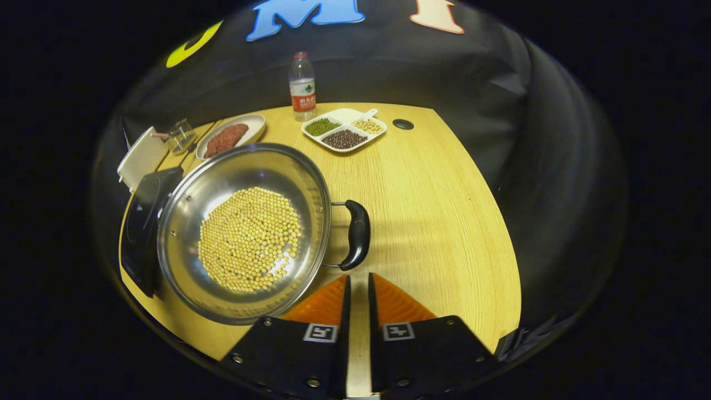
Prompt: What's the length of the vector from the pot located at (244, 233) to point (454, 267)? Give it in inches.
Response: 11.3

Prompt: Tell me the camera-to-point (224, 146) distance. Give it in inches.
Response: 12.4

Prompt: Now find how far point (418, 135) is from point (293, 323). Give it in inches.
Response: 16.8

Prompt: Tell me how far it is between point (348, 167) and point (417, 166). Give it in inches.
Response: 5.0

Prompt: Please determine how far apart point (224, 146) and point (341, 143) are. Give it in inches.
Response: 11.3

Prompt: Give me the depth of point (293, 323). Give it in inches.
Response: 2.5

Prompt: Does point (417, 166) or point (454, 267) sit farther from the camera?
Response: point (417, 166)

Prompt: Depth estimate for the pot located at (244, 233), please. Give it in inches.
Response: 8.2

